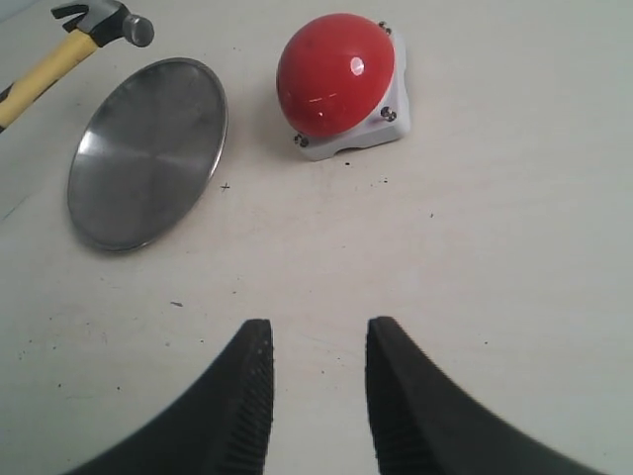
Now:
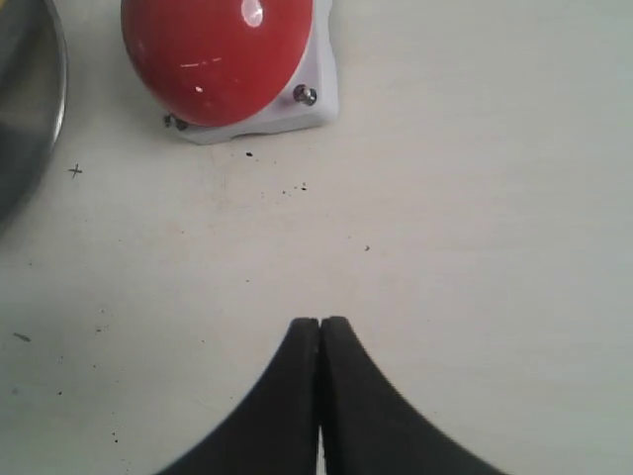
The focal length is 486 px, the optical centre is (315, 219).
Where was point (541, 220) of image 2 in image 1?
[555, 187]
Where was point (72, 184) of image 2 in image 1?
[222, 196]
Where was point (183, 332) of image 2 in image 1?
[296, 287]
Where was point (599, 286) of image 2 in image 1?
[600, 226]
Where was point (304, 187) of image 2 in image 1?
[385, 180]
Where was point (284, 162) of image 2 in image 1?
[372, 167]
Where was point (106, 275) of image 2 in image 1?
[242, 254]
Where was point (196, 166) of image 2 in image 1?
[310, 176]
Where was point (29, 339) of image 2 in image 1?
[181, 305]
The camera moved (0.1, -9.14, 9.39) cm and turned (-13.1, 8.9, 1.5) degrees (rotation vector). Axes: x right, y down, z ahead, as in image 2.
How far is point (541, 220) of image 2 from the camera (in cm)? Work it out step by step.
In image 1: (555, 187)
Lens distortion: small
Without the rotation = (555, 187) rotated by (13.1, -8.9, -1.5) degrees = (472, 72)
Parallax in y = 72 − 220 = -148 px
Pixels from centre = 72 − 219 = -147 px
Depth = (focal length × move down − pixels from centre × move ahead) / parallax = (486 × (-9.14) − (-147) × 9.39) / (-148) = (-4442.04 − (-1380.33)) / (-148) = -3061.71 / (-148) = 20.7 cm
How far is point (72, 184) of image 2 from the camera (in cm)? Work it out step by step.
In image 1: (222, 196)
Lens distortion: small
Without the rotation = (222, 196) rotated by (13.1, -8.9, -1.5) degrees = (133, 81)
Parallax in y = 81 − 184 = -103 px
Pixels from centre = 81 − 219 = -138 px
Depth = (focal length × move down − pixels from centre × move ahead) / parallax = (486 × (-9.14) − (-138) × 9.39) / (-103) = (-4442.04 − (-1295.82)) / (-103) = -3146.22 / (-103) = 30.5 cm
